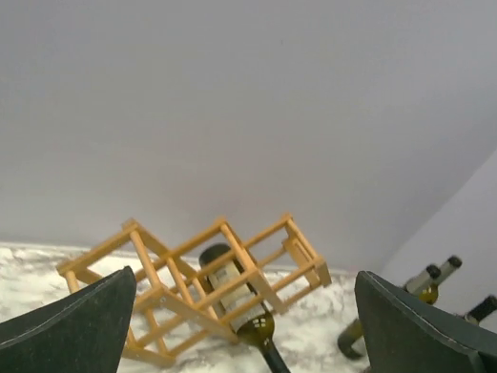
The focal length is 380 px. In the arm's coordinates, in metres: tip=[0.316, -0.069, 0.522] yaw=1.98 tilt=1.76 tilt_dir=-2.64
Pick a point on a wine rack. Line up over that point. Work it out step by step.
Wine rack: pixel (173, 299)
Going straight down, the gripper lands: below the image
Gap right in the image ~ 0.012 m
Gap up in the image ~ 0.215 m
Image right, in the arm's axes = (cos(yaw), sin(yaw)) = (cos(1.98), sin(1.98)) = (-0.398, 0.917)
Image up, in the arm's axes = (-sin(yaw), cos(yaw)) = (-0.917, -0.398)
Move = gap right * image right + gap up * image up = 0.012 * (-0.398, 0.917) + 0.215 * (-0.917, -0.398) = (-0.202, -0.075) m
New position = tip + move = (0.316, -0.069) + (-0.202, -0.075) = (0.114, -0.144) m
Distance to move = sqrt((-0.202)**2 + (-0.075)**2) = 0.215 m
Lined up to begin with (within 0.02 m)? 0.215 >= 0.02, so no
